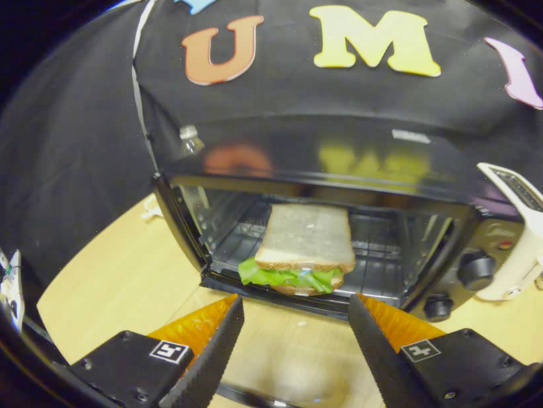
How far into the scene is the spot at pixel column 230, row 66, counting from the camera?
That's 20.8 inches.

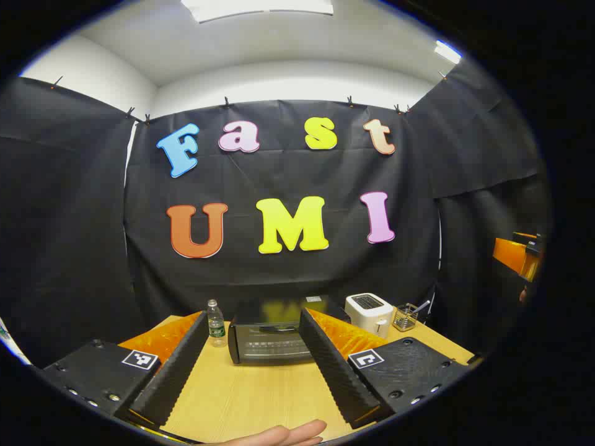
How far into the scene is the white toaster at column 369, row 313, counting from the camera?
That's 20.1 inches.

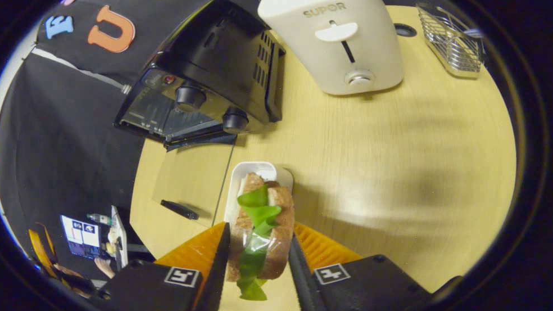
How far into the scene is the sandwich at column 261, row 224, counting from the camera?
That's 4.4 inches.

